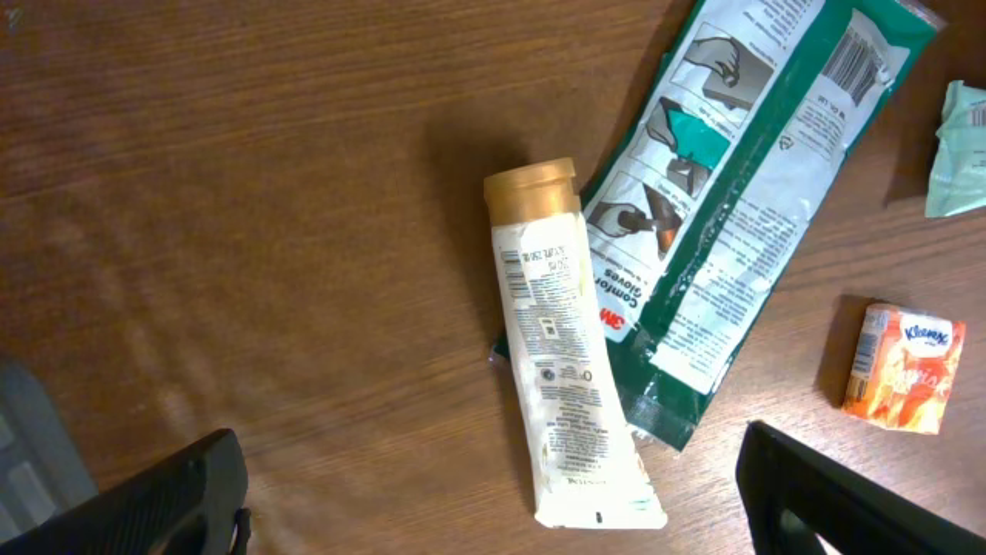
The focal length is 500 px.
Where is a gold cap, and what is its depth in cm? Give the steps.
Position in the image: (529, 191)
Edge pixels: (487, 202), (570, 184)
Span in pixels = sqrt((570 - 487)^2 + (202 - 184)^2) = 85 px
Physical span: about 4.1 cm
Depth = focal length * physical span / span in pixels = 500 * 4.1 / 85 = 24.1 cm
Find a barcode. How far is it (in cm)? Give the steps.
Position in the image: (851, 70)
Edge pixels: (839, 86), (869, 45)
Span in pixels = sqrt((869 - 839)^2 + (86 - 45)^2) = 51 px
Physical span: about 3.1 cm
Depth = focal length * physical span / span in pixels = 500 * 3.1 / 51 = 30.4 cm
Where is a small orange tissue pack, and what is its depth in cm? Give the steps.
Position in the image: (909, 349)
Edge pixels: (889, 429), (918, 314)
Span in pixels = sqrt((918 - 889)^2 + (429 - 314)^2) = 119 px
Physical span: about 7.6 cm
Depth = focal length * physical span / span in pixels = 500 * 7.6 / 119 = 31.9 cm
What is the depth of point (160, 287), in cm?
26.2
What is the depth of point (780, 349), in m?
0.325
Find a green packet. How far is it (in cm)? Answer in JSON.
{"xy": [786, 70], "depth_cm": 28.8}
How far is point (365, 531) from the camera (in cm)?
29.3
